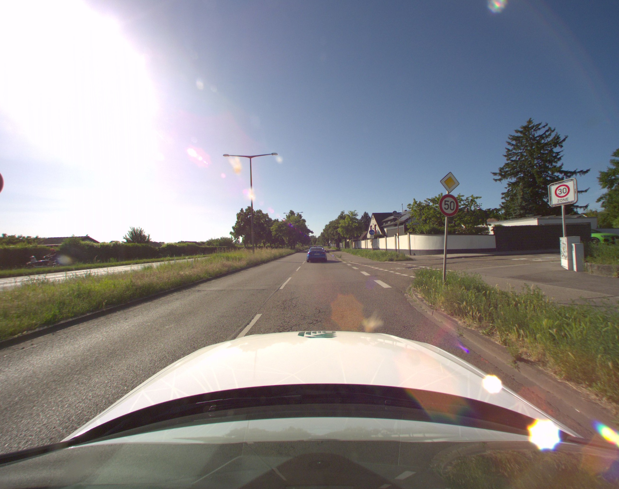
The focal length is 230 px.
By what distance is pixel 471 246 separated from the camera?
17.9 metres

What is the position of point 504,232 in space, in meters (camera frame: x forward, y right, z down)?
(17.76, 14.59, -0.80)

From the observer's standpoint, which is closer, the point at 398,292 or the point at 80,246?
the point at 398,292

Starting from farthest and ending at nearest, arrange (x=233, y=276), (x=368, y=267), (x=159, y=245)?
(x=159, y=245) → (x=368, y=267) → (x=233, y=276)

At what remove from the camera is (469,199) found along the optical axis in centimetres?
1848

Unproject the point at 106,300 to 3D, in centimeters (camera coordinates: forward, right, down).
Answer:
(592, -530, 146)

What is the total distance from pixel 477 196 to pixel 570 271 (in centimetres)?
1198

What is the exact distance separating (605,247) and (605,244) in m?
0.13

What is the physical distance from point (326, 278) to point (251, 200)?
19.5 meters

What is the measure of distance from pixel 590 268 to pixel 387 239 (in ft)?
73.3

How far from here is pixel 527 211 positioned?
122 ft

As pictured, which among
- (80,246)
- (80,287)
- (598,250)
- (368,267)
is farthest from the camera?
(80,246)

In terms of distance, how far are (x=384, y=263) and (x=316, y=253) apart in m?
6.57

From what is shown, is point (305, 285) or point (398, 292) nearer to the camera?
point (398, 292)

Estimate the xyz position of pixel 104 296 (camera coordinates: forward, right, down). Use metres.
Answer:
(5.94, -5.38, 1.36)

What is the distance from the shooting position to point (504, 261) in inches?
472

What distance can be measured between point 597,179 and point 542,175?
41.3 feet

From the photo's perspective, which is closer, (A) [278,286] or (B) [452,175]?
(B) [452,175]

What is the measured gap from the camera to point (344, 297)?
6460 millimetres

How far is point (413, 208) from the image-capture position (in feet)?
74.1

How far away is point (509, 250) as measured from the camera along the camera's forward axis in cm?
1777

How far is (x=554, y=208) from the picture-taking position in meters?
38.9

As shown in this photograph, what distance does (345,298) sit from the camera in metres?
6.36
